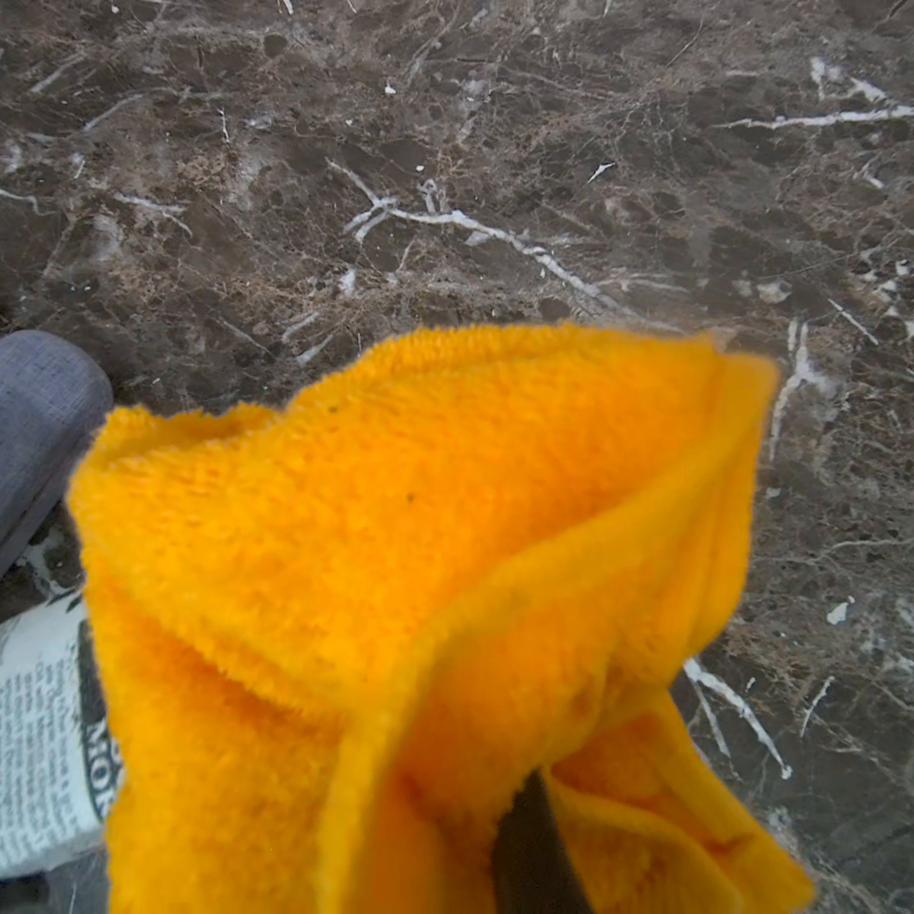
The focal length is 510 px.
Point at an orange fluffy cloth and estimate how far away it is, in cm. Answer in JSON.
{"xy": [415, 576], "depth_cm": 6.9}
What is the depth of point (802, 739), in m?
0.217
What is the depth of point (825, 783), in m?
0.213
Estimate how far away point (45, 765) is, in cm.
11.6
